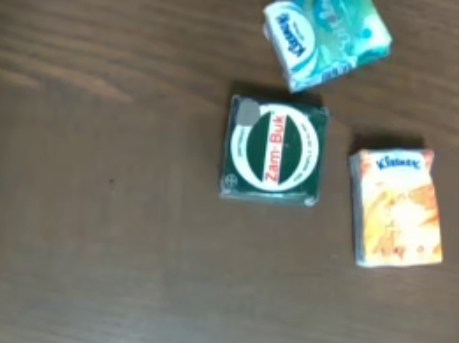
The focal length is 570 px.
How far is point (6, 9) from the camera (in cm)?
37.4
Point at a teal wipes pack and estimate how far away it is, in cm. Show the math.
Position in the image: (324, 29)
Edges: (276, 51), (375, 11)
Size in pixels = √((375 - 276)² + (51 - 11)²) = 107 px
Real size ≈ 6.8 cm
Distance from the camera = focal length · real size / size in pixels = 570 · 6.8 / 107 = 36.2 cm
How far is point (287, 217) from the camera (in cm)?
38.3
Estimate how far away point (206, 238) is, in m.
0.38
